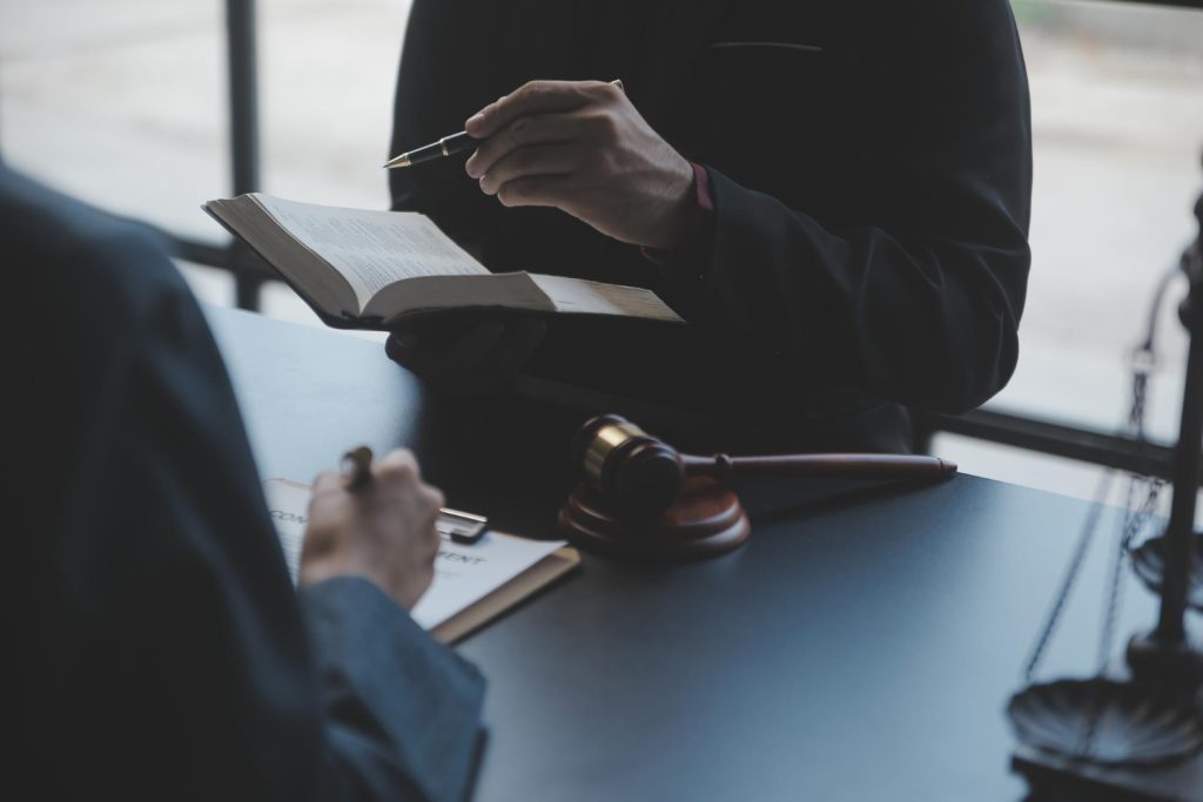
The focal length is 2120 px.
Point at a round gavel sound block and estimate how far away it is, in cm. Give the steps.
Position in the image: (658, 534)
Edge pixels: (559, 527), (750, 524)
Size in pixels = sqrt((750 - 559)^2 + (527 - 524)^2) = 191 px
Actual size ≈ 10.4 cm
Depth = focal length * actual size / size in pixels = 2120 * 10.4 / 191 = 115.4 cm
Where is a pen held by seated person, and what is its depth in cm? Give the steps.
Position in the image: (444, 146)
Edge pixels: (387, 167), (622, 86)
Size in pixels = sqrt((622 - 387)^2 + (167 - 86)^2) = 249 px
Actual size ≈ 15.5 cm
Depth = focal length * actual size / size in pixels = 2120 * 15.5 / 249 = 132.0 cm
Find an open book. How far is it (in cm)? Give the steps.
Position in the image: (403, 268)
Edge pixels: (205, 207), (678, 318)
Size in pixels = sqrt((678 - 205)^2 + (318 - 207)^2) = 486 px
Actual size ≈ 29.5 cm
Depth = focal length * actual size / size in pixels = 2120 * 29.5 / 486 = 128.7 cm
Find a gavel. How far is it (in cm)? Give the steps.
Position in the image: (665, 469)
Edge pixels: (575, 462), (954, 469)
Size in pixels = sqrt((954 - 575)^2 + (469 - 462)^2) = 379 px
Actual size ≈ 20.9 cm
Depth = focal length * actual size / size in pixels = 2120 * 20.9 / 379 = 116.9 cm
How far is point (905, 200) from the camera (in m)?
1.43
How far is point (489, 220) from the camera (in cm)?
165.6
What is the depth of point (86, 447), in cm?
75.9
